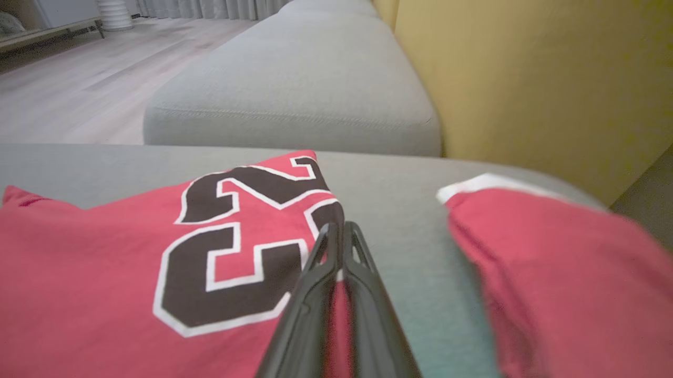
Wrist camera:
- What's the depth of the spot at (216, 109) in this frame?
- 43.1 cm.
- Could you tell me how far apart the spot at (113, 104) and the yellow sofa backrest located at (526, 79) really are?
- 159.3 cm.
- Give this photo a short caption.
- Gripper over red fabric on a sofa
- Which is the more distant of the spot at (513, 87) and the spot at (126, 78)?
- The spot at (126, 78).
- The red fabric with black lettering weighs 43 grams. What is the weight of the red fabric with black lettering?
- 43 grams
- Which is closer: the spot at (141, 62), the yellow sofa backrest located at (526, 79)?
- The yellow sofa backrest located at (526, 79).
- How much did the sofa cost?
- Can't tell from the photo
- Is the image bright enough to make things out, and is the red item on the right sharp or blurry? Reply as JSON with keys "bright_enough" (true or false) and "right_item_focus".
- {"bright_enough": true, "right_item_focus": "blurry"}
